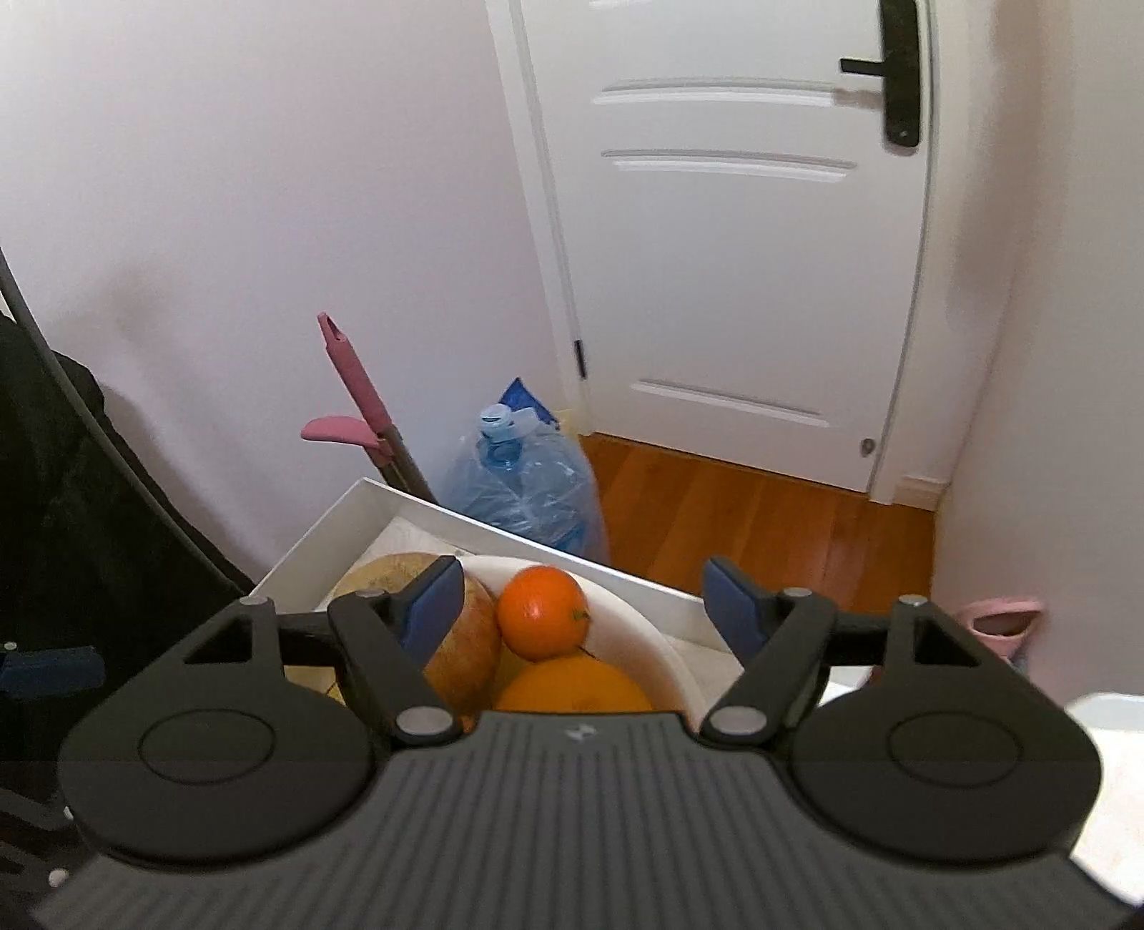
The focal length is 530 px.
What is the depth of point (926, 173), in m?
0.674
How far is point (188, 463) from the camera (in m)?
0.576
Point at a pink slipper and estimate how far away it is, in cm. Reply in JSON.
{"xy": [1002, 624], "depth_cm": 43.4}
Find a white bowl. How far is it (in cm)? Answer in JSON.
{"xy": [625, 641], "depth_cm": 19.9}
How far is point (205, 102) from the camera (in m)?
0.448
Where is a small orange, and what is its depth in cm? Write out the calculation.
Location: (542, 608)
Endpoints: (498, 623), (585, 600)
Apparent size = sqrt((585 - 498)^2 + (623 - 600)^2) = 90 px
Physical size: about 3.4 cm
Depth = focal length * physical size / apparent size = 530 * 3.4 / 90 = 20.0 cm
